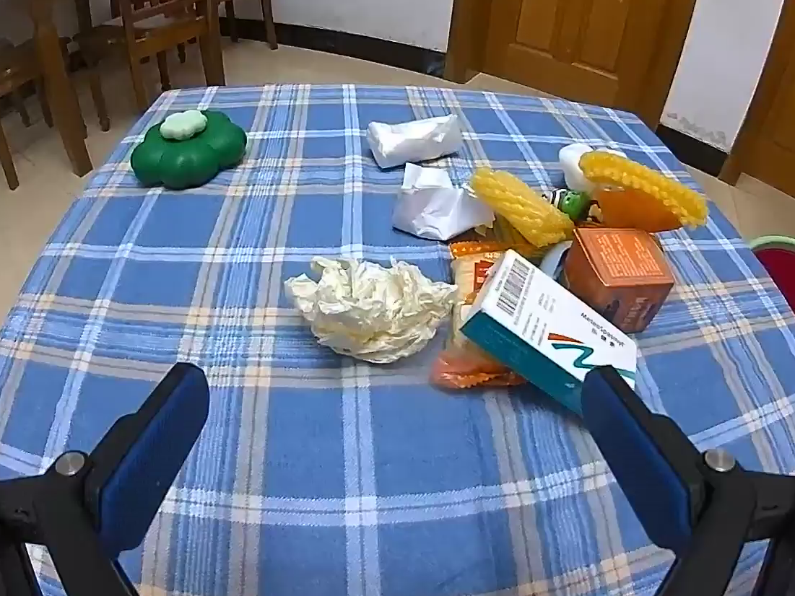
Q1. Does the width of the white tissue at (377, 314) exceed 8 centimetres?
A. Yes
B. No
A1. B

Q2. Can you tell how far the white tissue at (377, 314) is from the camera?
A. 33.4 centimetres
B. 57.0 centimetres
C. 97.4 centimetres
D. 19.6 centimetres
A2. D

Q3. Give the true size of the white tissue at (377, 314) along its longest axis.
A. 1.8 centimetres
B. 3.6 centimetres
C. 7.3 centimetres
D. 14.7 centimetres
A3. C

Q4. What's farther from the viewpoint: the orange box at (614, 268) or the blue plaid blanket at (353, 525)?
A. the orange box
B. the blue plaid blanket
A4. A

Q5. Estimate the true distance between the orange box at (614, 268) and the blue plaid blanket at (353, 525).
A. 17.3 centimetres
B. 37.7 centimetres
A5. A

